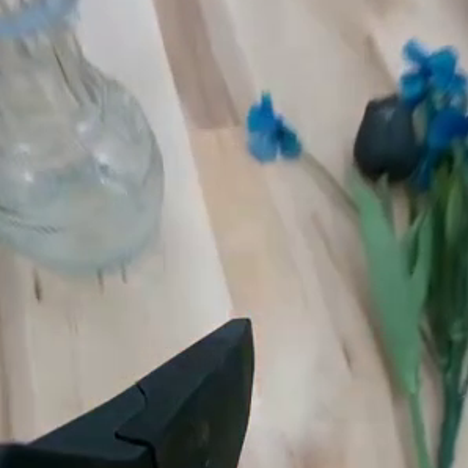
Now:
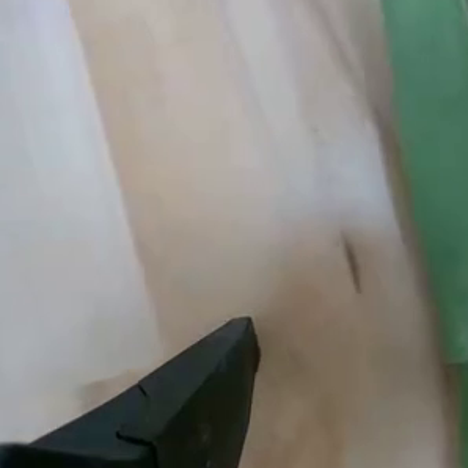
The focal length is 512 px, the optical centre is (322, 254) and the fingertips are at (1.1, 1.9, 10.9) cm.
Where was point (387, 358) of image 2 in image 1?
[367, 402]
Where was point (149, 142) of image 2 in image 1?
[252, 304]
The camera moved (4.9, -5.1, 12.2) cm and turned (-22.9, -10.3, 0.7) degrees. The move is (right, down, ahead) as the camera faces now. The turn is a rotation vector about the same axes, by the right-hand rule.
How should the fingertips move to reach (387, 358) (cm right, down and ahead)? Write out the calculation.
Same point in image 1: (367, 402)
Lens distortion: small
Corrected for the turn = (367, 402) rotated by (22.9, 10.3, -0.7) degrees = (461, 193)
Parallax in y = 193 - 358 = -165 px
Pixels from centre = 193 - 254 = -61 px
Depth = (focal length · move down - pixels from centre · move ahead) / parallax = (512 · (-5.1) - (-61) · 12.2) / (-165) = (-2611.2 - (-744.2)) / (-165) = -1867 / (-165) = 11.3 cm
Right of the camera = (x - centre x) · depth / focal length = (387 - 322) · 11.3 / 512 = 1.4 cm
Down from the camera = (y - centre y) · depth / focal length = (358 - 254) · 11.3 / 512 = 2.3 cm
Offset = (right, down, depth) - fingertips = (1.4, 2.3, 11.3) - (1.1, 1.9, 10.9) = (0.3, 0.4, 0.4) cm
Would closing now pinch that exact spot? yes
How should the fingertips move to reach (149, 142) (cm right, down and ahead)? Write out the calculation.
Same point in image 1: (252, 304)
Lens distortion: small
Corrected for the turn = (252, 304) rotated by (22.9, 10.3, -0.7) degrees = (344, 95)
Parallax in x = 344 - 149 = 195 px
Pixels from centre = 344 - 322 = 22 px
Depth = (focal length · move right - pixels from centre · move ahead) / parallax = (512 · 4.9 - 22 · 12.2) / 195 = (2508.8 - 268.4) / 195 = 2240.4 / 195 = 11.5 cm
Right of the camera = (x - centre x) · depth / focal length = (149 - 322) · 11.5 / 512 = -3.9 cm
Down from the camera = (y - centre y) · depth / focal length = (142 - 254) · 11.5 / 512 = -2.5 cm
Offset = (right, down, depth) - fingertips = (-3.9, -2.5, 11.5) - (1.1, 1.9, 10.9) = (-5.0, -4.4, 0.6) cm
Would closing now pinch that exact spot? no
